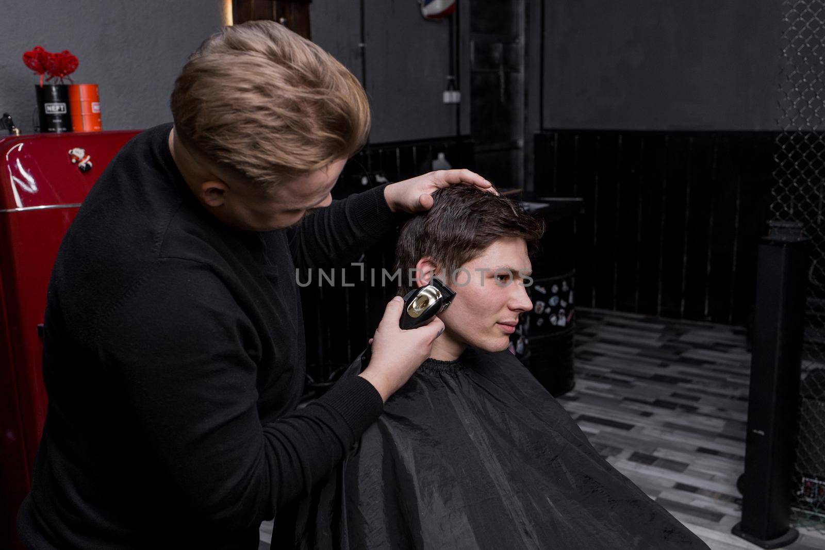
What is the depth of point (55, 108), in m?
2.273
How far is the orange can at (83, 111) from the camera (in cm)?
234.8
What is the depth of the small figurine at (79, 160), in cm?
214.1
